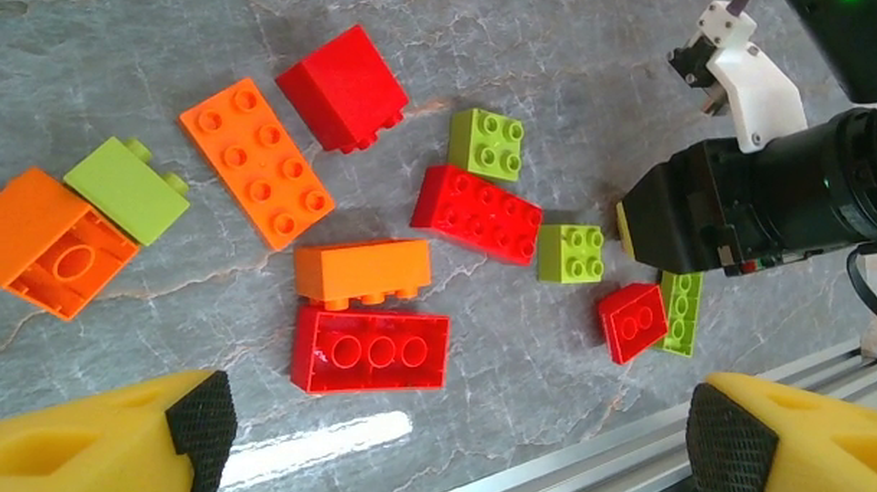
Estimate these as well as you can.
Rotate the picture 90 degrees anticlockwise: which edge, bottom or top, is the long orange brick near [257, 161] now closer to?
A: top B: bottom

B

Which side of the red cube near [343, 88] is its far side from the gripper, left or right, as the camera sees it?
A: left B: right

A

